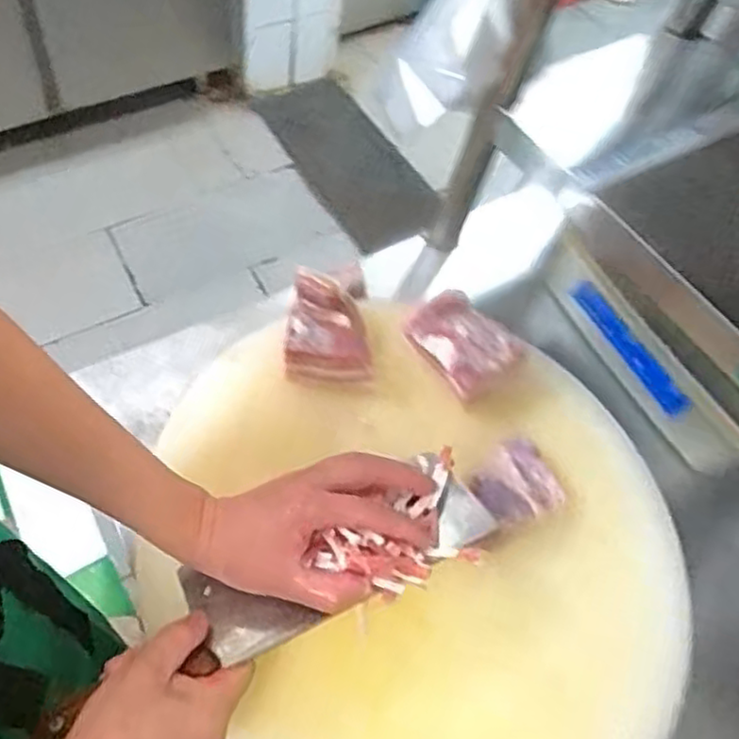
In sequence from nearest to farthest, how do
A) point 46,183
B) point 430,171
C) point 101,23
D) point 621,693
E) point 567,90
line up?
1. point 621,693
2. point 567,90
3. point 101,23
4. point 46,183
5. point 430,171

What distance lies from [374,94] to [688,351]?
174.2cm

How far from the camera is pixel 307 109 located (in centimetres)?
206.6

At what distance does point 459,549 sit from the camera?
1.679 ft

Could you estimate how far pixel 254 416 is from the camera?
2.259 ft

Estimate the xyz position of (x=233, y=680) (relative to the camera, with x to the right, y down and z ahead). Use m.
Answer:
(-0.090, 0.196, 0.456)

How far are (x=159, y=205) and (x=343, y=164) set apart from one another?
56.3 centimetres

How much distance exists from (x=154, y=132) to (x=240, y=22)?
0.431 metres

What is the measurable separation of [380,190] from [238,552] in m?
1.623

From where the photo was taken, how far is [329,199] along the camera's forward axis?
194.5 cm

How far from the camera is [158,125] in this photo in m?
2.037

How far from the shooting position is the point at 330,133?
80.65 inches

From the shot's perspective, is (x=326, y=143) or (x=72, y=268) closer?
(x=72, y=268)

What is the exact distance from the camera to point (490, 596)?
2.014ft

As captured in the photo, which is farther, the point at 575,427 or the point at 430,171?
the point at 430,171

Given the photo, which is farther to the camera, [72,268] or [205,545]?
[72,268]

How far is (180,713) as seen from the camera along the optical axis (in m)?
0.425

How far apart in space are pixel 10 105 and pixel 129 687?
1.855 m

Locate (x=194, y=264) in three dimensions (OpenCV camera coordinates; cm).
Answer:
(-48.3, -29.0, 179.9)

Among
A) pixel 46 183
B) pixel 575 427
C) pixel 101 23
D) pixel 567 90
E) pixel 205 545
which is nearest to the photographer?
pixel 205 545

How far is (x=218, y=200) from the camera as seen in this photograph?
1927mm

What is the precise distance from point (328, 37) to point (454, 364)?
1758 mm

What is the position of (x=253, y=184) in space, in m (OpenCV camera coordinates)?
(-0.350, -0.558, 1.958)
